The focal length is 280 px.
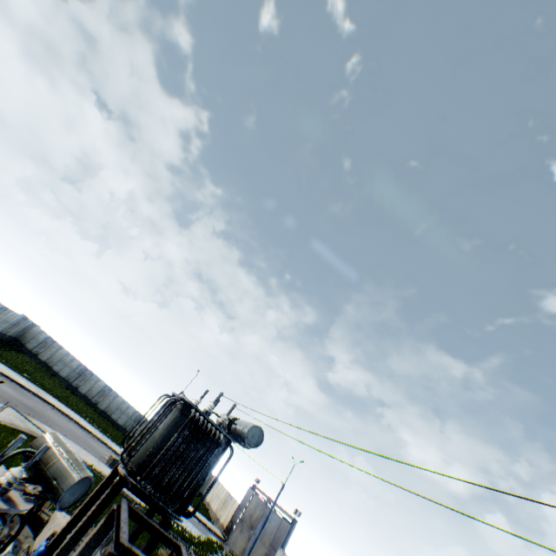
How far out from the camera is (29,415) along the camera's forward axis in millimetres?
21375

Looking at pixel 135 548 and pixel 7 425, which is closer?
pixel 135 548

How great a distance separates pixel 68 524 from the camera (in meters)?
9.95

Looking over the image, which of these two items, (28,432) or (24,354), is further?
(24,354)

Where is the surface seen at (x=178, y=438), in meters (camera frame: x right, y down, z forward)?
(-3.54, 5.71, 9.90)

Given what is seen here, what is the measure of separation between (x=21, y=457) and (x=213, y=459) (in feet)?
39.4

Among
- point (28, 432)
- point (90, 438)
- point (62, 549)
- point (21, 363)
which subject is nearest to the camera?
point (62, 549)

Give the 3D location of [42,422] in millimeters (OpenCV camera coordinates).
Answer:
(-18679, 11455, 22016)

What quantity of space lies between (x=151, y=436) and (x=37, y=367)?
126ft

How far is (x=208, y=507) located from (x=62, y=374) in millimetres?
28784

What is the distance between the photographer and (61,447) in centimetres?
702

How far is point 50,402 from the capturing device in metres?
27.7

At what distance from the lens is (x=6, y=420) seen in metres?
17.2

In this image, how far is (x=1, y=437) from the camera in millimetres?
14617

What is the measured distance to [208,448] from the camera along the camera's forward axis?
9750 millimetres

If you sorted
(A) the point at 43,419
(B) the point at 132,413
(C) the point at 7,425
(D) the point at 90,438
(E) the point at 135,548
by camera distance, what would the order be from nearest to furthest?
(E) the point at 135,548 < (C) the point at 7,425 < (A) the point at 43,419 < (D) the point at 90,438 < (B) the point at 132,413

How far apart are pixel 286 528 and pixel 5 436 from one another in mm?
25907

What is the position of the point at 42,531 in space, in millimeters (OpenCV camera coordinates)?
(-9121, 9793, 10750)

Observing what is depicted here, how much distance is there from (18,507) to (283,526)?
30774mm

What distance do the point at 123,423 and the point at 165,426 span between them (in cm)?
4147

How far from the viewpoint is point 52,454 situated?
6.80 m

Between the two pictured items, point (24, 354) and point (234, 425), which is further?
point (24, 354)

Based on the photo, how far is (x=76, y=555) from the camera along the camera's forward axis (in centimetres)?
684
